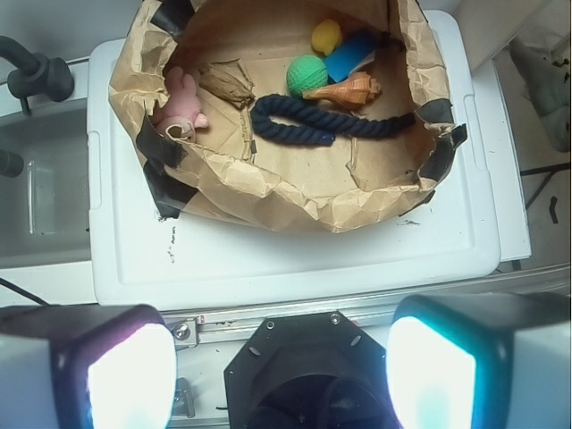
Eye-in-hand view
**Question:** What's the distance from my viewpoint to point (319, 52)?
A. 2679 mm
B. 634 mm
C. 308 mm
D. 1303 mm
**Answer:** C.

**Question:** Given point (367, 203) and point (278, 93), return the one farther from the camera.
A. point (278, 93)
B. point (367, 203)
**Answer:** A.

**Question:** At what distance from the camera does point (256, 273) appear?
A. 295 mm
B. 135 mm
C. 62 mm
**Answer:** A.

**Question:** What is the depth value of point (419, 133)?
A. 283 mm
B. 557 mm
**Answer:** A.

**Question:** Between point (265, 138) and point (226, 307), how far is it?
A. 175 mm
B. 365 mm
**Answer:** A.

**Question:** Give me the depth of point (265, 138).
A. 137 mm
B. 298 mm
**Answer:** B.

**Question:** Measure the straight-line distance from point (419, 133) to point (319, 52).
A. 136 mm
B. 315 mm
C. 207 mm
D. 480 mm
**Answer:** A.

